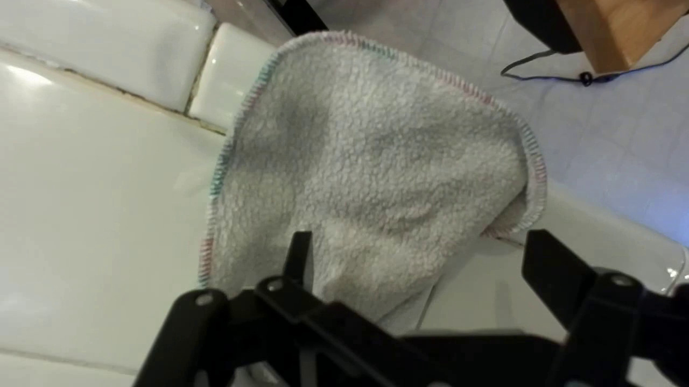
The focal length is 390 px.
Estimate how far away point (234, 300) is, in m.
0.115
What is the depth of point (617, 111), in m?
1.284
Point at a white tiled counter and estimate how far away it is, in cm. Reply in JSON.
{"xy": [102, 226], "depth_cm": 15.5}
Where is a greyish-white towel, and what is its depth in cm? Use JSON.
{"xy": [372, 156], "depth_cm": 16.8}
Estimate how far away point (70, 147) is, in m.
0.148
